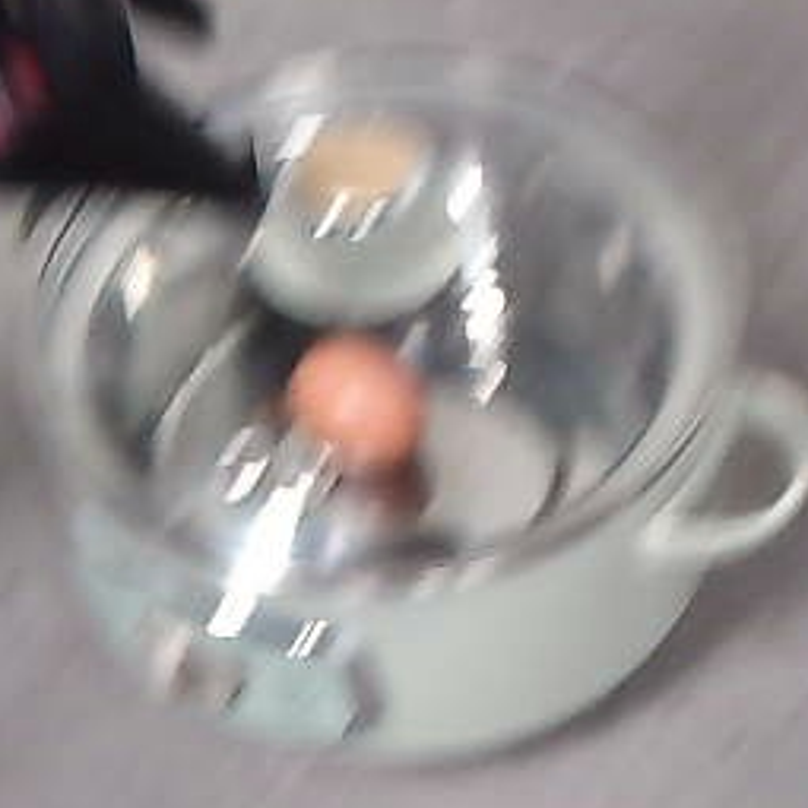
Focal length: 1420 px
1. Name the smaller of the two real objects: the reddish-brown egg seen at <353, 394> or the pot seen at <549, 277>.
reddish-brown egg
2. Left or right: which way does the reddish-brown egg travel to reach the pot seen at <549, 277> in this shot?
right
